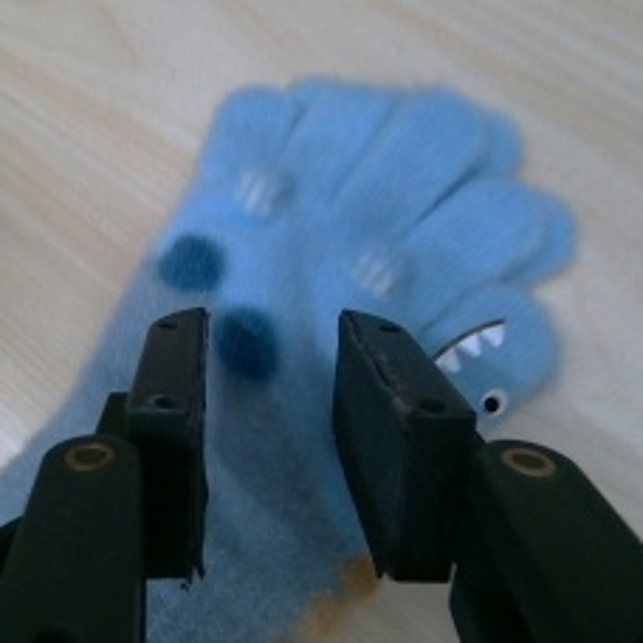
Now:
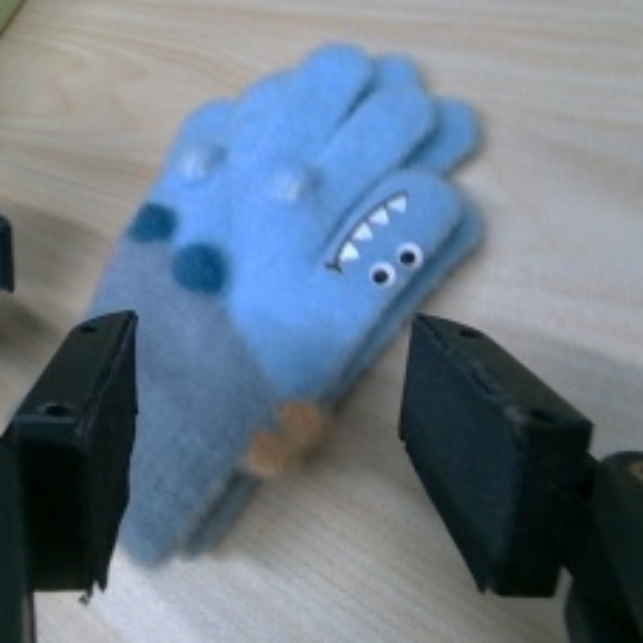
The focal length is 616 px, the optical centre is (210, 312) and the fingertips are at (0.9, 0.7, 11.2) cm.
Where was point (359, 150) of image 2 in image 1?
[459, 250]
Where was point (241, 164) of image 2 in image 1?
[316, 213]
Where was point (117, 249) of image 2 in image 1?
[147, 290]
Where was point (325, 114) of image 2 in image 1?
[427, 184]
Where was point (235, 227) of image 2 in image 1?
[306, 300]
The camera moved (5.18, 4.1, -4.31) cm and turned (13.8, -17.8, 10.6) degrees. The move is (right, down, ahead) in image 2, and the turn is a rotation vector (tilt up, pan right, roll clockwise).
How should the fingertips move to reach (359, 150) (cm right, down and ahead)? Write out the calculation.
Same point in image 1: (459, 250)
Lens distortion: small
Without the rotation = (459, 250) rotated by (-13.8, 17.8, -10.6) degrees = (715, 328)
Shift in x = 715 - 359 = 356 px
Pixels from centre = 715 - 210 = 505 px
Depth = (focal length · move right - pixels from centre · move ahead) / shift = (616 · 5.18 - 505 · (-4.31)) / 356 = (3190.88 - (-2176.55)) / 356 = 5367.43 / 356 = 15.1 cm
Right of the camera = (x - centre x) · depth / focal length = (359 - 210) · 15.1 / 616 = 3.7 cm
Down from the camera = (y - centre y) · depth / focal length = (150 - 312) · 15.1 / 616 = -4.0 cm
From the fingertips = (right, down, depth) - fingertips = (3.7, -4.0, 15.1) - (0.9, 0.7, 11.2) = (2.8, -4.7, 3.9) cm
Is that point where the fingertips would close? no
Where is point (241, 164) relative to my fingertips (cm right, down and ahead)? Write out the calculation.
Same point in image 1: (316, 213)
Lens distortion: small
Without the rotation = (316, 213) rotated by (-13.8, 17.8, -10.6) degrees = (519, 322)
Shift in x = 519 - 241 = 278 px
Pixels from centre = 519 - 210 = 309 px
Depth = (focal length · move right - pixels from centre · move ahead) / shift = (616 · 5.18 - 309 · (-4.31)) / 278 = (3190.88 - (-1331.79)) / 278 = 4522.67 / 278 = 16.3 cm
Right of the camera = (x - centre x) · depth / focal length = (241 - 210) · 16.3 / 616 = 0.8 cm
Down from the camera = (y - centre y) · depth / focal length = (164 - 312) · 16.3 / 616 = -3.9 cm
From the fingertips = (right, down, depth) - fingertips = (0.8, -3.9, 16.3) - (0.9, 0.7, 11.2) = (-0.1, -4.6, 5.1) cm
Is that point where the fingertips would close? no
